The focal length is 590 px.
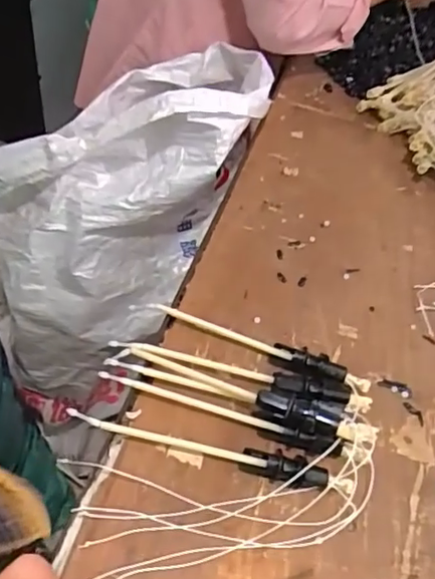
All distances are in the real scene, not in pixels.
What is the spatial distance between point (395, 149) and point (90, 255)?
0.41 metres

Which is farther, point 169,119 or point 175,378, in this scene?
point 169,119

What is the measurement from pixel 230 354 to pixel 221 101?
0.969 ft

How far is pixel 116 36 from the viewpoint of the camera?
0.94 metres

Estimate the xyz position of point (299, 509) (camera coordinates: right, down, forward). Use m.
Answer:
(0.063, 0.169, 0.445)

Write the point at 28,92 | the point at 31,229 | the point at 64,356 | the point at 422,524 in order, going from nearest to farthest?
the point at 422,524 < the point at 31,229 < the point at 64,356 < the point at 28,92

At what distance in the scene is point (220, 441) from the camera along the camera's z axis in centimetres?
48.3

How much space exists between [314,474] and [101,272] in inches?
16.54

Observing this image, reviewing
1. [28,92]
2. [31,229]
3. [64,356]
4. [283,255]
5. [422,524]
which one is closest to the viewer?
[422,524]

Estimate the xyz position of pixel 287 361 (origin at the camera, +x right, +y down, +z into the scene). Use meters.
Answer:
(0.062, 0.065, 0.526)

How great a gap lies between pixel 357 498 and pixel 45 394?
2.079 ft

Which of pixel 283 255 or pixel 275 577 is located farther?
pixel 283 255

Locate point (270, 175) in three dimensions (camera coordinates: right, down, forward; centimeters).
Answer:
(6.1, -13.1, 69.6)

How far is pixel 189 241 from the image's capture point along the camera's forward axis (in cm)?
82.0

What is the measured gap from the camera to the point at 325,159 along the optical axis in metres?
0.75

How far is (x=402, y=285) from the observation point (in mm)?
614

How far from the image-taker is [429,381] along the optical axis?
1.780ft

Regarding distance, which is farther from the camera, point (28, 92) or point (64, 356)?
point (28, 92)

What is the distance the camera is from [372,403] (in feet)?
1.68

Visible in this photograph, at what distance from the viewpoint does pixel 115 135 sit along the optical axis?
677 mm

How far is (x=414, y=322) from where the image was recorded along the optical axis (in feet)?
1.92

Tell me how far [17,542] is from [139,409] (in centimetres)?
21.0

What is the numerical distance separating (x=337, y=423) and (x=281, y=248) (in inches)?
8.83
